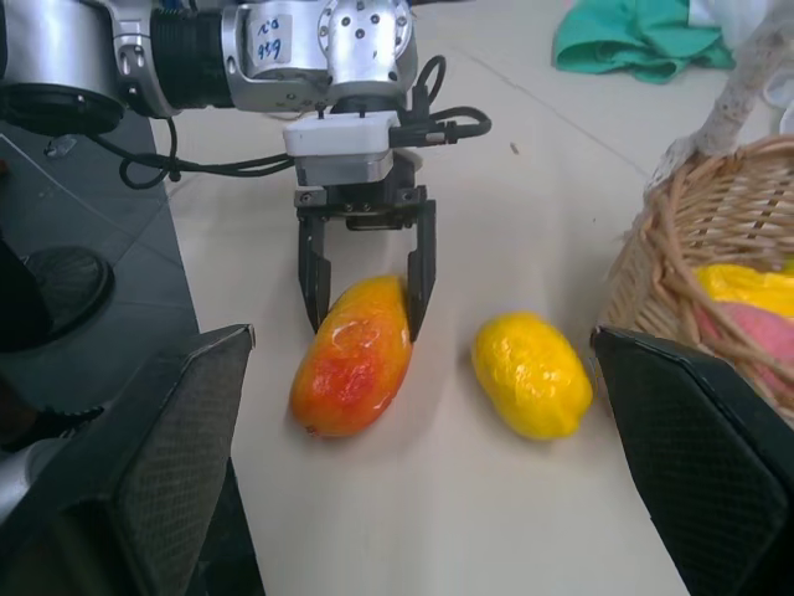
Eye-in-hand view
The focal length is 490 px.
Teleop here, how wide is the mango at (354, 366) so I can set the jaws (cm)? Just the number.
5.1
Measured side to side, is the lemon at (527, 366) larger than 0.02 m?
Yes
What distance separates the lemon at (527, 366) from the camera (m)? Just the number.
0.242
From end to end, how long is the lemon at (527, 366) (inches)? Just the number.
2.7
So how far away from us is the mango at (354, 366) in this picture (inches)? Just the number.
9.6
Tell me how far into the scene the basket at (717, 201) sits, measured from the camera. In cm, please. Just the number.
27.7
